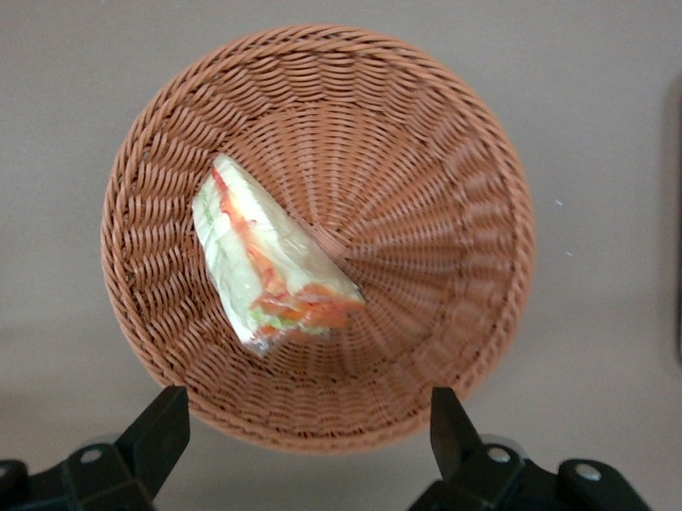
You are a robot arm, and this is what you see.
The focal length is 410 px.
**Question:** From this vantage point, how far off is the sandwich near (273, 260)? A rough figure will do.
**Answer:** In camera coordinates, the sandwich near (273, 260) has a depth of 9 in.

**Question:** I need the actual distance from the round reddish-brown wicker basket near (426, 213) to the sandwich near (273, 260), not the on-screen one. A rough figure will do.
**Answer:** The 3D distance between the round reddish-brown wicker basket near (426, 213) and the sandwich near (273, 260) comes to 5 in.

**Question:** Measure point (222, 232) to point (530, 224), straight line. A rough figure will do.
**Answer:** The Euclidean distance from point (222, 232) to point (530, 224) measures 8 in.

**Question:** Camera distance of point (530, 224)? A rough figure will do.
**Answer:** Point (530, 224) lies at roughly 11 in from the camera.

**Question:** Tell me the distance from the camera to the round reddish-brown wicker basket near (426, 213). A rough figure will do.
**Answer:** Looking through the camera, the round reddish-brown wicker basket near (426, 213) is about 12 in away.

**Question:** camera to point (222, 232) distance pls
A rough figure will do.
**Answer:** Along the camera's viewing axis, point (222, 232) is 10 in out.

